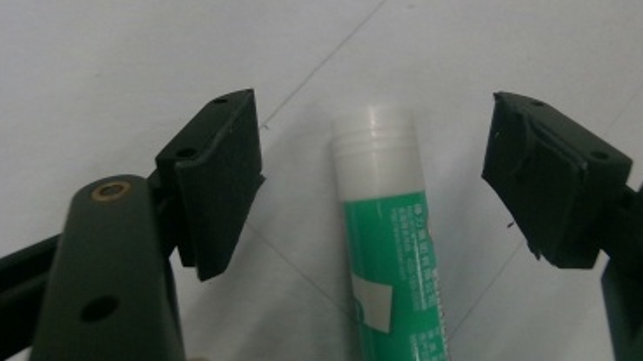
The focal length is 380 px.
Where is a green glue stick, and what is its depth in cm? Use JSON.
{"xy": [375, 140], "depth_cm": 10.4}
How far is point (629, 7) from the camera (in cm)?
14.2
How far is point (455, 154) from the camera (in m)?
0.13
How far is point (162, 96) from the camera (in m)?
0.12
